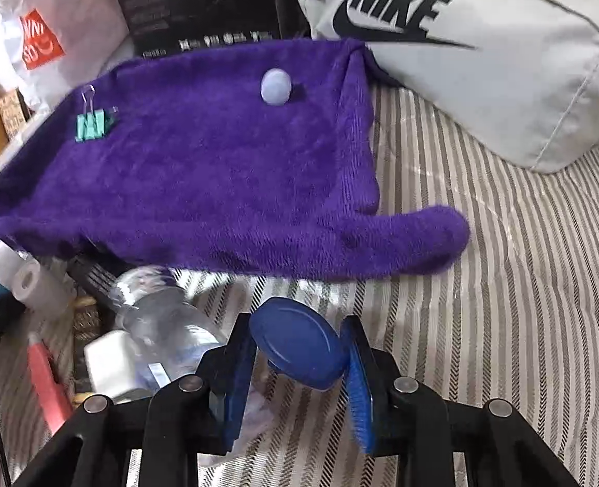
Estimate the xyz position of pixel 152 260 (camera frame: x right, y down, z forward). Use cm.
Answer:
(-7.7, 0.9, 15.5)

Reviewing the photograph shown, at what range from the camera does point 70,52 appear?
276 mm

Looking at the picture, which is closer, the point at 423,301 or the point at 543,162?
the point at 423,301

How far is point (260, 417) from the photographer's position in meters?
0.105

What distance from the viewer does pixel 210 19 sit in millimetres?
299

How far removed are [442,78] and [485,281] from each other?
0.140 m

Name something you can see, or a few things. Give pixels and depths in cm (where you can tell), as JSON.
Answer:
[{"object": "clear bottle", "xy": [160, 309]}, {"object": "grey Nike bag", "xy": [499, 46], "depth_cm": 13.3}, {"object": "blue oval lid", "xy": [296, 346], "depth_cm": 9.3}, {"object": "towel", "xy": [200, 181], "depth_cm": 19.6}]

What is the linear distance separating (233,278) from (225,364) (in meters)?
0.078

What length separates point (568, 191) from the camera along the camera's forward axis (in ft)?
0.543

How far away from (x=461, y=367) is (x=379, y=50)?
22.8cm

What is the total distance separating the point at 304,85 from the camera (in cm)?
24.2

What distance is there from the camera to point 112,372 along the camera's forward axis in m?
0.109

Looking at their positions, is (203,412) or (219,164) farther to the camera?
(219,164)

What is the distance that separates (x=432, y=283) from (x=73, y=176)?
28.8 cm

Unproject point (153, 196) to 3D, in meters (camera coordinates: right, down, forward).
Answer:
(-0.097, -0.031, 0.194)

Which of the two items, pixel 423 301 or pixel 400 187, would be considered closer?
pixel 423 301

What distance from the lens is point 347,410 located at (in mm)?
117

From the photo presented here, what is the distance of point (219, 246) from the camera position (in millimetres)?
129
